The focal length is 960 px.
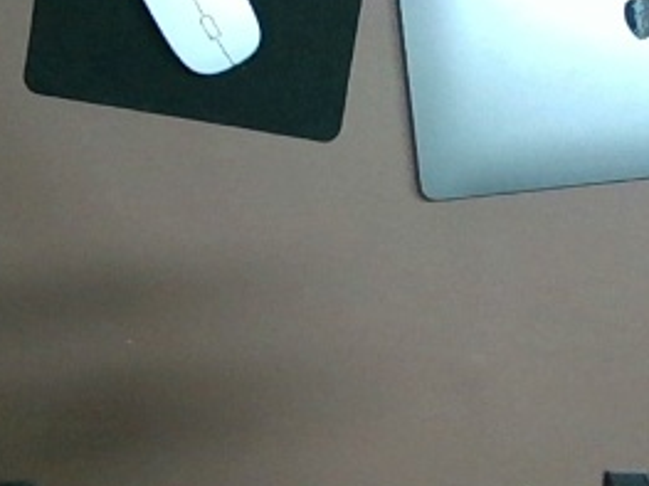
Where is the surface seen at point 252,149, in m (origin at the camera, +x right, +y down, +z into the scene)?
(-0.045, -0.061, 0.616)

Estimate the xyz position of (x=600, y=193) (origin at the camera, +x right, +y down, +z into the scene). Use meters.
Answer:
(0.177, -0.032, 0.602)

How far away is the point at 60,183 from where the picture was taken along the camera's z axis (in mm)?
631

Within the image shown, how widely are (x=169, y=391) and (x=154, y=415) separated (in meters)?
0.02

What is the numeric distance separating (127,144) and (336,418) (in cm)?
22.5

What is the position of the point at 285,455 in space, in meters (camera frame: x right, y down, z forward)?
(-0.025, 0.138, 0.654)

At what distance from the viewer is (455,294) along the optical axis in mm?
623

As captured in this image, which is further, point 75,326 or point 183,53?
point 75,326

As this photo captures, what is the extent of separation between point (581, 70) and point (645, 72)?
40mm

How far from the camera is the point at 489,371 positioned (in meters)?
0.63

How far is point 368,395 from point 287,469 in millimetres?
74

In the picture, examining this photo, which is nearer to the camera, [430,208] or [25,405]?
[430,208]

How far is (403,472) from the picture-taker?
25.56 inches

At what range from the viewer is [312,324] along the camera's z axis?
63.5 cm

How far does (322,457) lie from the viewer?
2.139 ft

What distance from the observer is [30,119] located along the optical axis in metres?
0.62

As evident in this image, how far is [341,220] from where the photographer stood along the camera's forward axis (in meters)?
0.62

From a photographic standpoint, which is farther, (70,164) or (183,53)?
(70,164)

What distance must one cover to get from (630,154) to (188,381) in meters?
0.32

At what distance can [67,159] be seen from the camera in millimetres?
627

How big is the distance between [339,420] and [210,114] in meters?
0.22
